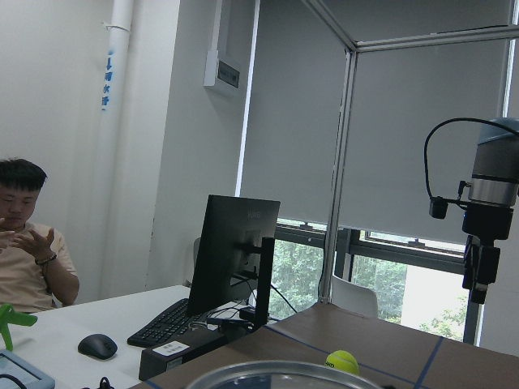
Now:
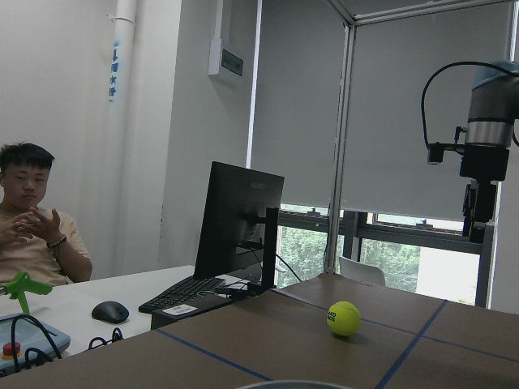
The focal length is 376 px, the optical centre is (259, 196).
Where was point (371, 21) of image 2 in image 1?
[373, 49]
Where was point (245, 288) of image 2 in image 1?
[237, 316]
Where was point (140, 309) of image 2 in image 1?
[129, 342]
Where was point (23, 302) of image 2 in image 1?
[5, 335]
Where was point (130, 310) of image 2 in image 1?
[118, 344]
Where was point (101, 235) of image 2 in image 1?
[89, 246]
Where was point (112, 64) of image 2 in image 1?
[105, 73]
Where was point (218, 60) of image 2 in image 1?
[214, 71]
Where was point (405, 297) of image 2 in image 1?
[401, 333]
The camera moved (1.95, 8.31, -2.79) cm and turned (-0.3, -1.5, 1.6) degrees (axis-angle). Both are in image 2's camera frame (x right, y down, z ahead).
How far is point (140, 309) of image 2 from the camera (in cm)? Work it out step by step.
In image 1: (129, 342)
Lens distortion: small
With the camera's turn undone = (129, 342) rotated by (0.3, 1.5, -1.6) degrees = (144, 342)
Shift in y = 342 - 309 = 33 px
Pixels from centre = 342 - 196 = 146 px
Depth = (focal length * move down - pixels from centre * move ahead) / shift = (376 * 8.31 - 146 * (-2.79)) / 33 = (3124.56 - (-407.34)) / 33 = 3531.9 / 33 = 107.0 cm
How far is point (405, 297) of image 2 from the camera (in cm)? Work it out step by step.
In image 1: (401, 333)
Lens distortion: small
With the camera's turn undone = (401, 333) rotated by (0.3, 1.5, -1.6) degrees = (416, 328)
Shift in y = 328 - 297 = 31 px
Pixels from centre = 328 - 196 = 132 px
Depth = (focal length * move down - pixels from centre * move ahead) / shift = (376 * 8.31 - 132 * (-2.79)) / 31 = (3124.56 - (-368.28)) / 31 = 3492.84 / 31 = 112.7 cm
